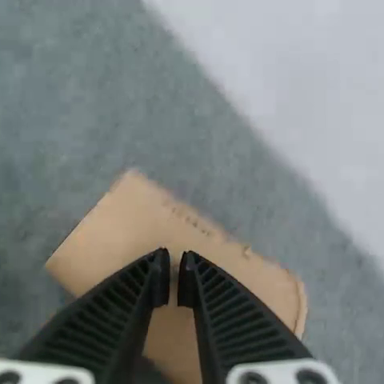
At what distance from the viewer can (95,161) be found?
0.573 feet

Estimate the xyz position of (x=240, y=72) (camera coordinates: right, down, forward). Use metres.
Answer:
(0.030, -0.075, 0.227)

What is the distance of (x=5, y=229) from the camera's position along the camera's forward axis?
5.80 inches

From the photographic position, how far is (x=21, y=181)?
15.4cm

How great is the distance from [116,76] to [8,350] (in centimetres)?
13.5

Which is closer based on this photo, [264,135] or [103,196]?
[103,196]

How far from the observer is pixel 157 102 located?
0.202 meters

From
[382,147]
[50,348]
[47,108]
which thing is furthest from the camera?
[382,147]

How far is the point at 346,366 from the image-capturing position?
25.2 centimetres

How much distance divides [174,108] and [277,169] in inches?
3.47

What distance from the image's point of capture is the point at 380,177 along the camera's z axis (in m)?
0.231

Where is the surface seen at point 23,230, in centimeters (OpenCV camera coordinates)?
(-7.0, 1.6, 15.1)

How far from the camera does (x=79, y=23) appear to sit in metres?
0.182

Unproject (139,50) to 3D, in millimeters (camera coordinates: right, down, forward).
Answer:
(-29, -78, 201)

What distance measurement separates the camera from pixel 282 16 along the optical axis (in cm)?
18.9

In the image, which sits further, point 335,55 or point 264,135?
point 264,135

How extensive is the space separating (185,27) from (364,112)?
116 mm

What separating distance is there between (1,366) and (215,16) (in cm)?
19.8

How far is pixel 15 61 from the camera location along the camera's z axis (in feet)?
0.527

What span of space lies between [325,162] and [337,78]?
68mm

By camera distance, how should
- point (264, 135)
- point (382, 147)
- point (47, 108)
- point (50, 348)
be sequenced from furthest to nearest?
point (264, 135)
point (382, 147)
point (47, 108)
point (50, 348)

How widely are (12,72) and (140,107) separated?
2.45 inches

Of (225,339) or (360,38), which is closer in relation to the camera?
(225,339)
